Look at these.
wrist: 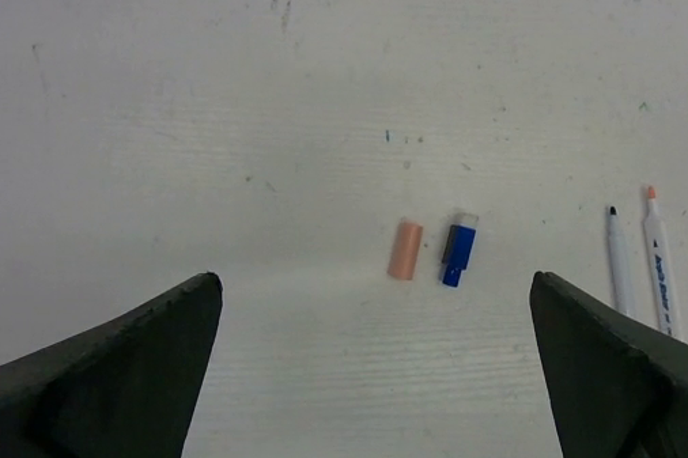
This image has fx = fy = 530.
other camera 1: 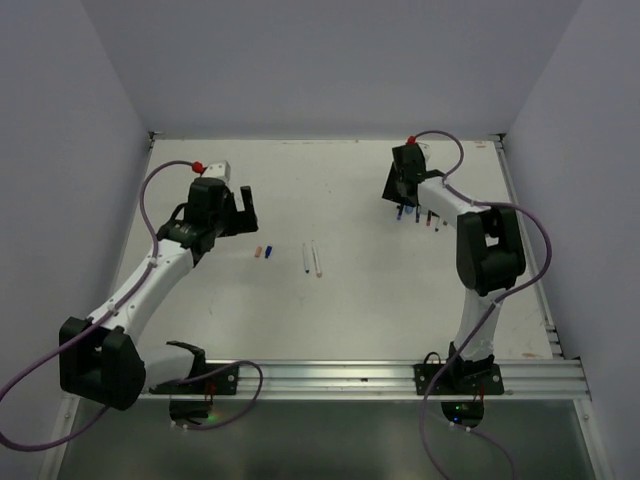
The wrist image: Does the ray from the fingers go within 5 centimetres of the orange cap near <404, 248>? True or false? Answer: false
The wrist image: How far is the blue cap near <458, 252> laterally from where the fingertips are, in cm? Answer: 3.4 right
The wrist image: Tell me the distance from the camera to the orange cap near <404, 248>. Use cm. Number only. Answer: 28.9
